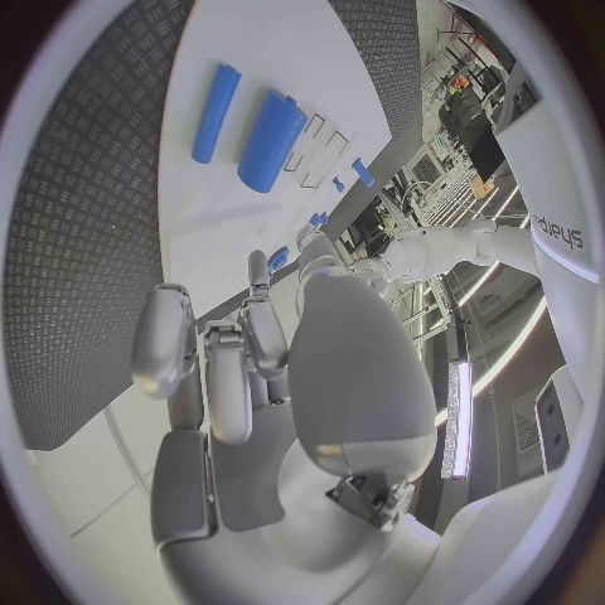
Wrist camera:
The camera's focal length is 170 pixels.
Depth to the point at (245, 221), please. about 19.6 cm
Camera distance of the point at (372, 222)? about 174.8 cm
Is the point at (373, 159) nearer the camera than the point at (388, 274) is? yep
